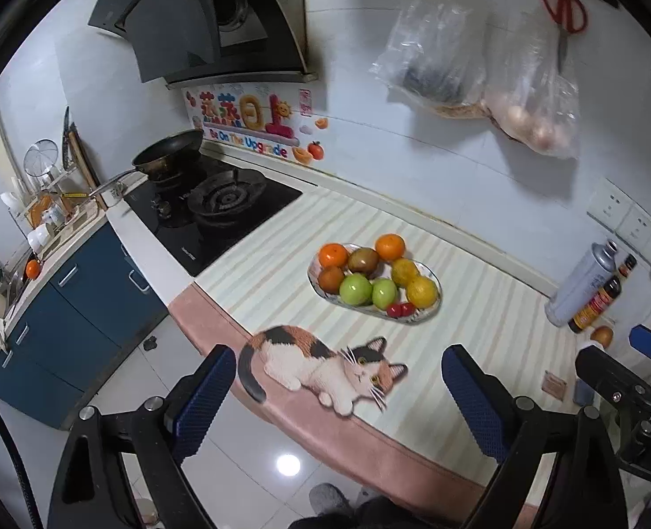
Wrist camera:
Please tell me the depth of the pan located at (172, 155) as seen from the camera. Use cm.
Maybe 77.9 centimetres.
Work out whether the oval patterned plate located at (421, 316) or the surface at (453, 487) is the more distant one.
The oval patterned plate located at (421, 316) is further.
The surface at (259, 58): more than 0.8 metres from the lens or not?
No.
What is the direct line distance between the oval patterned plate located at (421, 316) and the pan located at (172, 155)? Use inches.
The distance is about 35.7 inches.
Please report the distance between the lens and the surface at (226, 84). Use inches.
I'd estimate 30.0 inches.
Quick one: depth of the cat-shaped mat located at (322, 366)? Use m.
The camera is 0.453 metres from the cat-shaped mat located at (322, 366).
